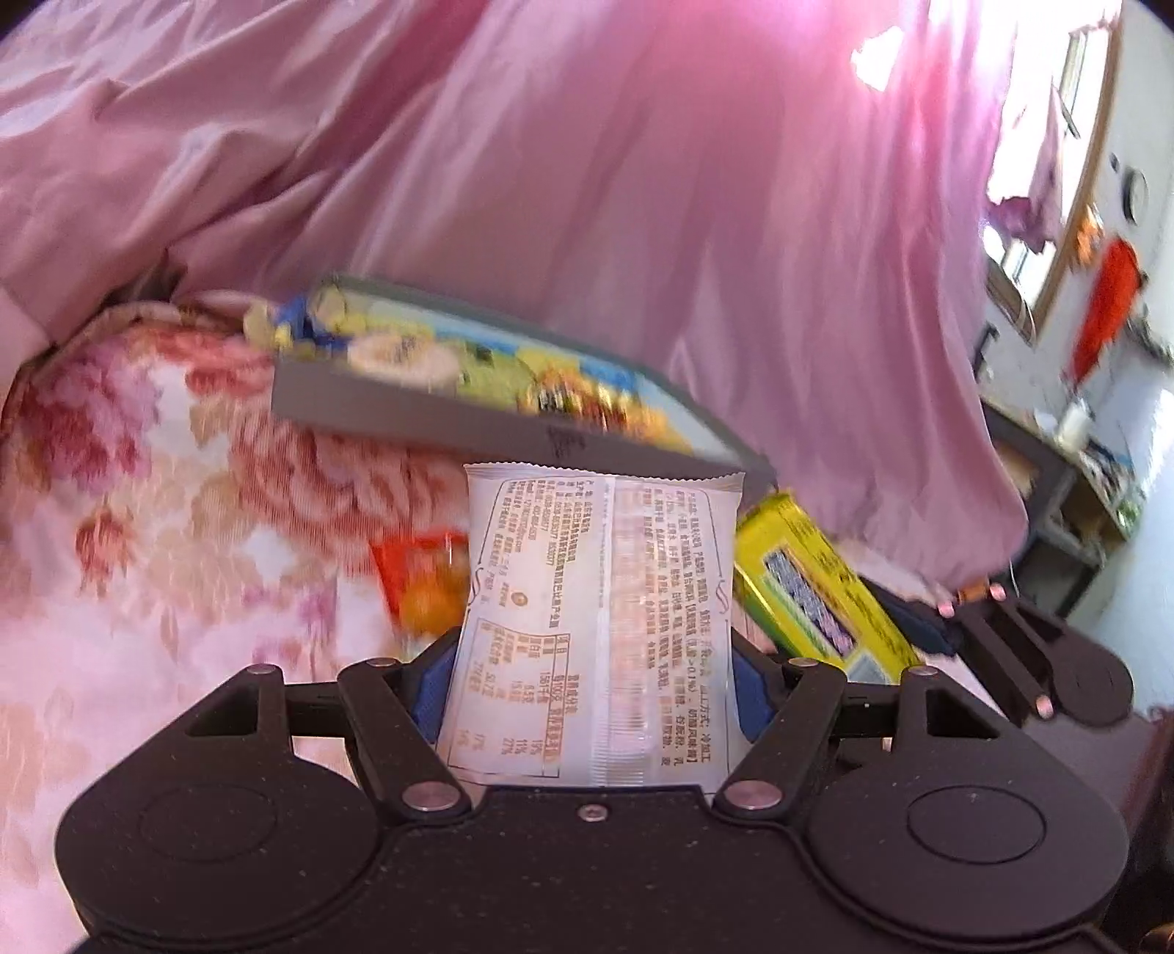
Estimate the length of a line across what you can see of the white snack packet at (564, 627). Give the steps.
True size: about 6.8 cm
Edges: (463, 622), (730, 637)
Size in the image = sqrt((730 - 463)^2 + (637 - 622)^2) = 267 px
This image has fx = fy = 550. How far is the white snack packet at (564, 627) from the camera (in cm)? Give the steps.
Depth = focal length * true size / size in the image = 550 * 6.8 / 267 = 14.0 cm
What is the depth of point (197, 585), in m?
0.217
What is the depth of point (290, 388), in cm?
23.8
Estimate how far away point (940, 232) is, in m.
0.533
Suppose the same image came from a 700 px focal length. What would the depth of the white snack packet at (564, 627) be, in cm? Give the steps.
Depth = focal length * true size / size in the image = 700 * 6.8 / 267 = 17.8 cm
